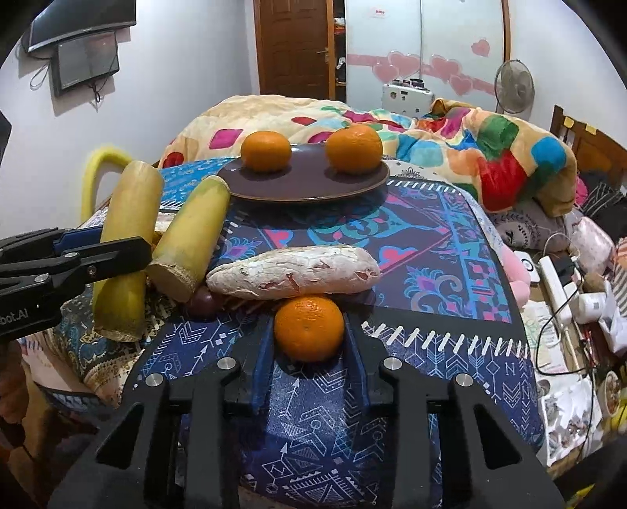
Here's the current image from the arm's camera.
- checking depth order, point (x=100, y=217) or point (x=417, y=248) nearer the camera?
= point (x=417, y=248)
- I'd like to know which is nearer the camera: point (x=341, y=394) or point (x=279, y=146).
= point (x=341, y=394)
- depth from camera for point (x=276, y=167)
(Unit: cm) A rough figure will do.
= 27
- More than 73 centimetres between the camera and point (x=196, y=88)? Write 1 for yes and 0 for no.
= 1
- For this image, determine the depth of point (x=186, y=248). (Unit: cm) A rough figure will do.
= 13
